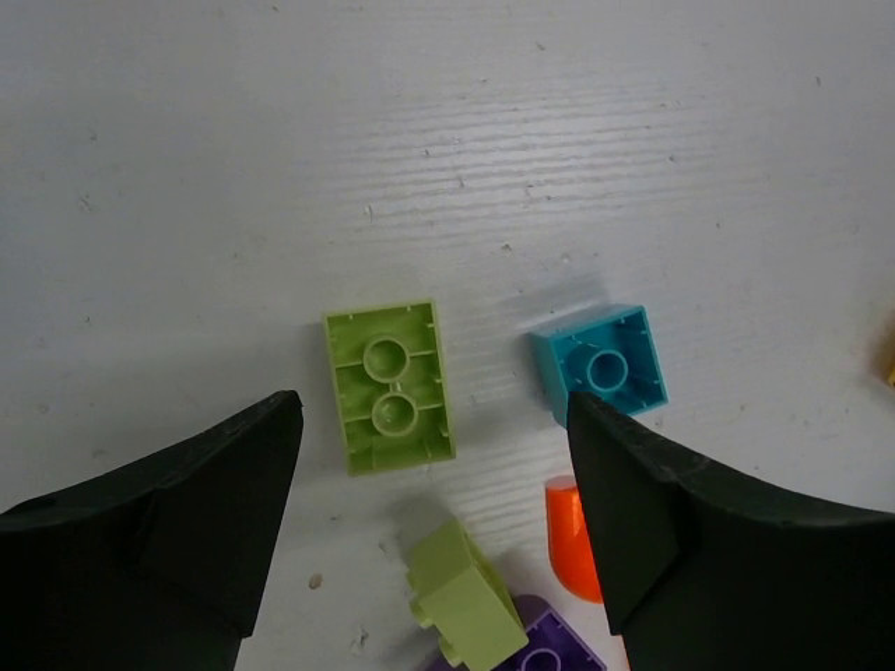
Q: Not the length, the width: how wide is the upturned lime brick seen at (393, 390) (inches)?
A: 1.2
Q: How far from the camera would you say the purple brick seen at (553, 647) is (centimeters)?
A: 17.2
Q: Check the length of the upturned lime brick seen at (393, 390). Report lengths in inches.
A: 1.8
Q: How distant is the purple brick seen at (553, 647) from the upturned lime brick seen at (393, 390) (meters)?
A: 0.098
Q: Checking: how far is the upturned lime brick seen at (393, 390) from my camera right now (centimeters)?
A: 15.5
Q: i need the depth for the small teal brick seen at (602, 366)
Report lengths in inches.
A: 6.7
